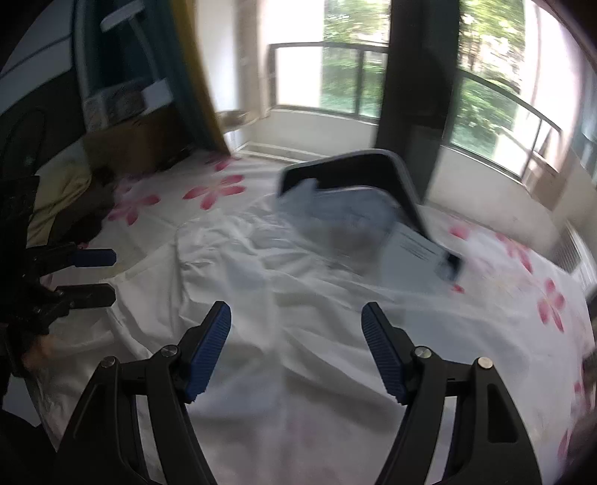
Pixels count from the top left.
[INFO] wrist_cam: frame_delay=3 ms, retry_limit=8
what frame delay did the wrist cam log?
The logged frame delay is 3 ms.
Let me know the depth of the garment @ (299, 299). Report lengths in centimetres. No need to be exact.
22
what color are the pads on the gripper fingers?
The finger pads are dark blue.
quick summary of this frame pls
A robot gripper faces a bed with rumpled white fabric and a black-rimmed container on it, in a room with bright windows behind.
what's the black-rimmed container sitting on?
It's sitting on the bed with the floral sheet.
